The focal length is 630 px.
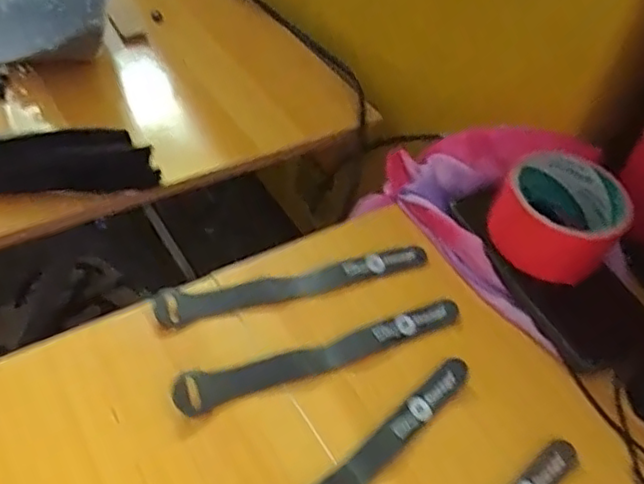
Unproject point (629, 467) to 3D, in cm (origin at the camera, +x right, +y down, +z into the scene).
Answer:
(18.1, 13.3, 37.3)

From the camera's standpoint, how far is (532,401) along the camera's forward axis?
39.6 centimetres

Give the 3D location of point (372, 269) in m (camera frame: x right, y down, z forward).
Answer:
(0.037, 0.020, 0.458)

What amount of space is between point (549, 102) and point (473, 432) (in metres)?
0.497

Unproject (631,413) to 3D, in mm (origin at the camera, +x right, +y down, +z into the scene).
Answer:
(196, 109, 402)

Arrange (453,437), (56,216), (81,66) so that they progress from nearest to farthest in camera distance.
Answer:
1. (453,437)
2. (56,216)
3. (81,66)

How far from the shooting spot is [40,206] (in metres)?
0.542

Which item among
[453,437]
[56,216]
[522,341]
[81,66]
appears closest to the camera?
[453,437]

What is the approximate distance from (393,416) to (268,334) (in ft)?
0.311

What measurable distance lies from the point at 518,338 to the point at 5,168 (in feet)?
1.418

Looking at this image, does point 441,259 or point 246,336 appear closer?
point 246,336

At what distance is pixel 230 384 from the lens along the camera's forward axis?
0.382m

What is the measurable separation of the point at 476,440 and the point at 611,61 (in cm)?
51.9

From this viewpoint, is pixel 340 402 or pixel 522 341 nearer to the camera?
pixel 340 402

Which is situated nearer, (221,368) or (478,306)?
(221,368)

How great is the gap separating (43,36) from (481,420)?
57.1 cm

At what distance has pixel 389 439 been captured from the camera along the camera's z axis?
36.7 cm

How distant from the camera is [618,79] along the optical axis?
71.8 centimetres

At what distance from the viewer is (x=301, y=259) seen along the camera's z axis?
0.464 metres

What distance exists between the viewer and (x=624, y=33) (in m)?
0.691

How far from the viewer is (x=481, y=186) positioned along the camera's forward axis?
506 millimetres

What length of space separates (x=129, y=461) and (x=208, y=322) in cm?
10.2

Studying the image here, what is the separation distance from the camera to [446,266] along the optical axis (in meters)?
0.469
